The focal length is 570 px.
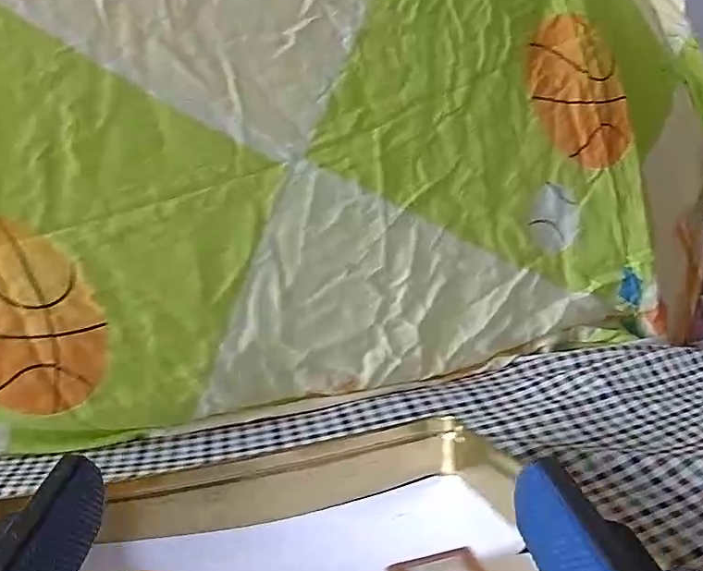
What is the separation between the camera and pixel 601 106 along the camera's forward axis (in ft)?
1.72

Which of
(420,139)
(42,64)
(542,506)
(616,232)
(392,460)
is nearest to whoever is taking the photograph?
(542,506)

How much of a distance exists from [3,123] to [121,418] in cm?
24.8

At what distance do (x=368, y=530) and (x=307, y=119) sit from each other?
30.4 centimetres

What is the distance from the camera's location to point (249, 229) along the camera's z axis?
1.404 feet

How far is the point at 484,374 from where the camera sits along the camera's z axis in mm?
507

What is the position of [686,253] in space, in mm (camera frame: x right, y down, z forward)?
(430, -43, 637)

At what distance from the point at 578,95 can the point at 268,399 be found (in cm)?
41.4

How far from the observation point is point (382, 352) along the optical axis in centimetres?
47.9

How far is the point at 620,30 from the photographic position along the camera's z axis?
0.55 m

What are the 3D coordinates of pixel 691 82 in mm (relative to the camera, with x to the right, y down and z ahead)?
(444, -263, 609)

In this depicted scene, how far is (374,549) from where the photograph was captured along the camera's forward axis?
10.86 inches

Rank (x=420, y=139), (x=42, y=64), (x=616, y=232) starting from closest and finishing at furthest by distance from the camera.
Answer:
(x=42, y=64)
(x=420, y=139)
(x=616, y=232)

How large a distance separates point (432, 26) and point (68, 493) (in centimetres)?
47.4

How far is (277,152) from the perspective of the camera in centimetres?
42.9

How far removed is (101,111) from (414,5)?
0.914 ft

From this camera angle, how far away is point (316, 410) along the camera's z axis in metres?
0.47

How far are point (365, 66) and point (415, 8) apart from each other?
7.8 centimetres

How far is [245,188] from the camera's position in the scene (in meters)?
0.42

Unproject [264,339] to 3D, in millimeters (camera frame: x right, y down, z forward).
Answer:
(-69, 43, 443)

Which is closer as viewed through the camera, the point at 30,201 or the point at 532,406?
the point at 30,201

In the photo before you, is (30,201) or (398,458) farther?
(30,201)

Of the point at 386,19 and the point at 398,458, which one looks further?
the point at 386,19
